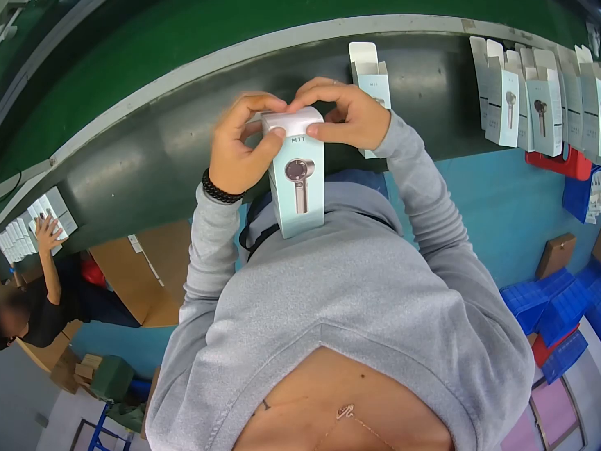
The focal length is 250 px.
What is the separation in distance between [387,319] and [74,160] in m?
0.80

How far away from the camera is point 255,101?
21.8 centimetres

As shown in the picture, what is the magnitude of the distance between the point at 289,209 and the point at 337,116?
13.3 cm

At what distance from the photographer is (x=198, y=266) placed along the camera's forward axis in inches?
12.48

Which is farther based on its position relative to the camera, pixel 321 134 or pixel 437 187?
pixel 437 187

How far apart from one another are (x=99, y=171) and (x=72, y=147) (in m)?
0.12

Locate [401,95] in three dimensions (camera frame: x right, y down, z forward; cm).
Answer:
(21.8, -27.4, 45.4)

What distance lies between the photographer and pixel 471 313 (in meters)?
0.17

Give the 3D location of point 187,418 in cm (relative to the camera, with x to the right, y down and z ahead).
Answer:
(-8.9, 15.9, 14.5)

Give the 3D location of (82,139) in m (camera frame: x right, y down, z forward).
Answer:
(-0.573, -0.233, 0.451)

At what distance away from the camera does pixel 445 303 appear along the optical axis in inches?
7.02

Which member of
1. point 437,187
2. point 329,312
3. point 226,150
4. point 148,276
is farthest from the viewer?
point 148,276

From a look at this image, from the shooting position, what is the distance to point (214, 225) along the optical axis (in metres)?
0.29

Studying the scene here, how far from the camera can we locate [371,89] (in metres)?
0.40

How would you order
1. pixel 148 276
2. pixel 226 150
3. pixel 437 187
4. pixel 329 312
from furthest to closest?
1. pixel 148 276
2. pixel 437 187
3. pixel 226 150
4. pixel 329 312

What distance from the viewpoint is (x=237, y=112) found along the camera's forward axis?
8.60 inches

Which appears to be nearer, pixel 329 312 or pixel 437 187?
pixel 329 312

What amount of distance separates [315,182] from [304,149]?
0.154ft

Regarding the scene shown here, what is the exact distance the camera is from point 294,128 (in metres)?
0.24

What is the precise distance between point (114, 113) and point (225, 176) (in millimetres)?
449

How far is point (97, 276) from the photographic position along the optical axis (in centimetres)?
108.3

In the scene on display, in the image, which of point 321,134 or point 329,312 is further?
point 321,134

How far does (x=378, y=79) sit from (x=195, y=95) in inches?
14.24
